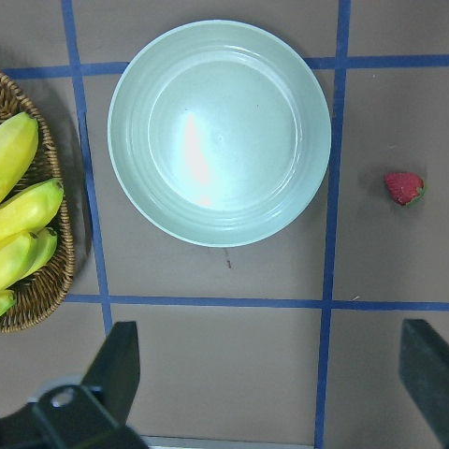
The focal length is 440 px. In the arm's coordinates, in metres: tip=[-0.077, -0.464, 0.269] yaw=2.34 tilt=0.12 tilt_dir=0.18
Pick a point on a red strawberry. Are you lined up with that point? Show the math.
Red strawberry: at (405, 186)
Going straight down, the gripper lands at: (275, 178)
Error right in the picture ≈ 0.114 m
Error up in the picture ≈ -0.003 m
Picture right, in the arm's axes = (cos(yaw), sin(yaw)) = (cos(2.34), sin(2.34)) = (-0.696, 0.718)
Picture up, in the arm's axes = (-sin(yaw), cos(yaw)) = (-0.718, -0.696)
Move = error right · picture right + error up · picture up = 0.114 · (-0.696, 0.718) + (-0.003) · (-0.718, -0.696) = (-0.077, 0.084) m
Target = tip + move = (-0.077, -0.464) + (-0.077, 0.084) = (-0.154, -0.380) m
Distance to move = √((-0.077)² + 0.084²) = 0.114 m
Lined up (within 0.02 m)? 0.114 ≥ 0.02, so no
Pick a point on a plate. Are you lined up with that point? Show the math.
Plate: at (218, 119)
Going straight down, the gripper lands at: (275, 178)
Error right in the picture ≈ -0.053 m
Error up in the picture ≈ 0.055 m
Picture right, in the arm's axes = (cos(yaw), sin(yaw)) = (cos(2.34), sin(2.34)) = (-0.696, 0.718)
Picture up, in the arm's axes = (-sin(yaw), cos(yaw)) = (-0.718, -0.696)
Move = error right · picture right + error up · picture up = -0.053 · (-0.696, 0.718) + 0.055 · (-0.718, -0.696) = (-0.003, -0.076) m
Target = tip + move = (-0.077, -0.464) + (-0.003, -0.076) = (-0.080, -0.540) m
Distance to move = √((-0.003)² + (-0.076)²) = 0.076 m
Lined up (within 0.02 m)? 0.076 ≥ 0.02, so no
